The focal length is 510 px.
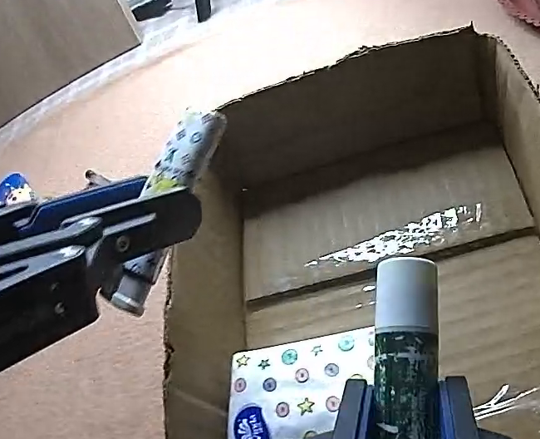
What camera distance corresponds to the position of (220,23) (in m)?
0.488

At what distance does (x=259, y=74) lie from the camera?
1.303ft

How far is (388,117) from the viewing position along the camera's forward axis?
276mm

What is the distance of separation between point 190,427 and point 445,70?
0.696ft

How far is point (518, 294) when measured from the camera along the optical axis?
0.685ft

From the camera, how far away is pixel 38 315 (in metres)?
0.107

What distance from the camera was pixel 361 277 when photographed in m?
0.249

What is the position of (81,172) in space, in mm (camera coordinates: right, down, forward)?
(-169, -43, 432)

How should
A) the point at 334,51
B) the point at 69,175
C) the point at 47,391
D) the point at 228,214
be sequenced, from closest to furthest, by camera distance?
the point at 228,214, the point at 47,391, the point at 334,51, the point at 69,175

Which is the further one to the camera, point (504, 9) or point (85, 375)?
point (504, 9)

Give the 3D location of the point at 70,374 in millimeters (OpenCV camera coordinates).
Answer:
(-135, 95, 308)

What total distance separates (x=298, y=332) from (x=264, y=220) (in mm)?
73

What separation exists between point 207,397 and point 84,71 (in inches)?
18.55

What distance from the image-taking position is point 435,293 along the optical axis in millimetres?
117

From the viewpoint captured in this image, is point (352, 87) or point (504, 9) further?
point (504, 9)

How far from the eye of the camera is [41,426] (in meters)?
0.296

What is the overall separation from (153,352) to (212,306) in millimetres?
71

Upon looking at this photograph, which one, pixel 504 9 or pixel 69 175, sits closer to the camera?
pixel 504 9

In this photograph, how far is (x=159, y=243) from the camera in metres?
0.174

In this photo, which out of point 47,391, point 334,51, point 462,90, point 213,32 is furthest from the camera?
point 213,32

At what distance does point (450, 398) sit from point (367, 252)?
155 mm

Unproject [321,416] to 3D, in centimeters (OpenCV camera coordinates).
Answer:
(1.8, 7.5, 18.6)

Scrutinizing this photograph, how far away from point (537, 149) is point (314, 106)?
12.0 cm
